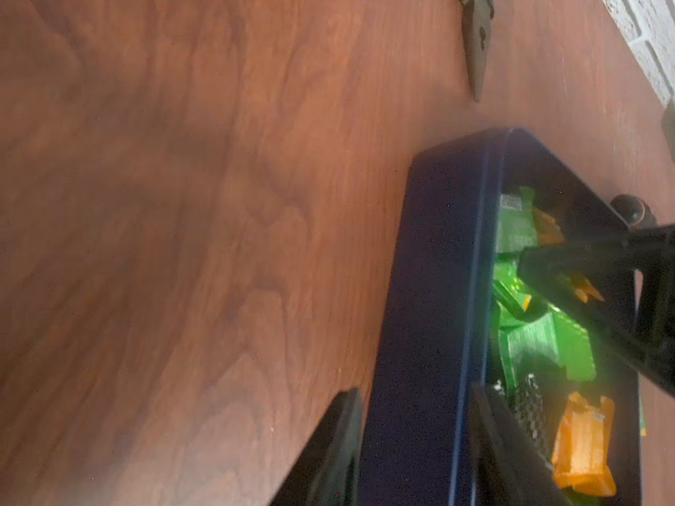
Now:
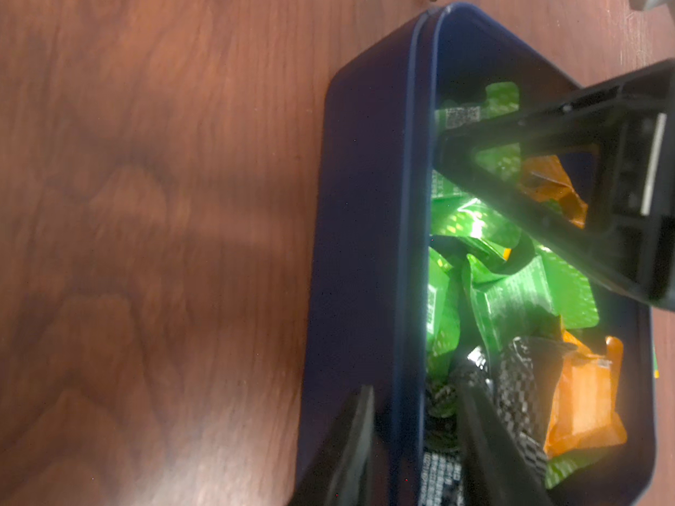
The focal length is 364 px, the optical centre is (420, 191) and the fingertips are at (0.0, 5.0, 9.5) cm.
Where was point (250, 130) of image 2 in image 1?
[358, 187]
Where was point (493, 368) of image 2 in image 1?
[510, 399]
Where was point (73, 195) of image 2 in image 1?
[261, 221]
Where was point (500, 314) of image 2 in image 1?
[518, 355]
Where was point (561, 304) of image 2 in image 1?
[566, 358]
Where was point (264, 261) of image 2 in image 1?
[359, 280]
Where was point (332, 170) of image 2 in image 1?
[410, 220]
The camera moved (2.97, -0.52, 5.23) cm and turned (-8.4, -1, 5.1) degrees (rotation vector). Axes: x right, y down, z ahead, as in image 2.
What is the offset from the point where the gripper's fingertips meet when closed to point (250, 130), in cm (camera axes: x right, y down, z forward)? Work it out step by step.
In image 1: (358, 187)
Lens distortion: small
Without the rotation = (358, 187) rotated by (8.4, 1, -5.1) degrees = (361, 139)
Disparity in x = 361 - 250 = 111 px
Pixels from centre = 361 - 420 = -59 px
Depth = (focal length * move right - pixels from centre * move ahead) / disparity = (364 * 2.97 - (-59) * 5.23) / 111 = (1081.08 - (-308.57)) / 111 = 1389.65 / 111 = 12.5 cm
Right of the camera = (x - centre x) * depth / focal length = (250 - 420) * 12.5 / 364 = -5.8 cm
Down from the camera = (y - centre y) * depth / focal length = (130 - 191) * 12.5 / 364 = -2.1 cm
From the fingertips = (right, down, depth) - fingertips = (-5.8, -2.1, 12.5) - (0.0, 5.0, 9.5) = (-5.8, -7.1, 3.0) cm
Would closing now pinch that exact spot? no
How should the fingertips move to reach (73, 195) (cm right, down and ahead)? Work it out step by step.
In image 1: (261, 221)
Lens distortion: small
Without the rotation = (261, 221) rotated by (8.4, 1, -5.1) degrees = (270, 181)
Disparity in x = 270 - 73 = 197 px
Pixels from centre = 270 - 420 = -150 px
Depth = (focal length * move right - pixels from centre * move ahead) / disparity = (364 * 2.97 - (-150) * 5.23) / 197 = (1081.08 - (-784.5)) / 197 = 1865.58 / 197 = 9.5 cm
Right of the camera = (x - centre x) * depth / focal length = (73 - 420) * 9.5 / 364 = -9.1 cm
Down from the camera = (y - centre y) * depth / focal length = (195 - 191) * 9.5 / 364 = 0.1 cm
From the fingertips = (right, down, depth) - fingertips = (-9.1, 0.1, 9.5) - (0.0, 5.0, 9.5) = (-9.1, -4.9, 0.0) cm
Would closing now pinch that exact spot? no
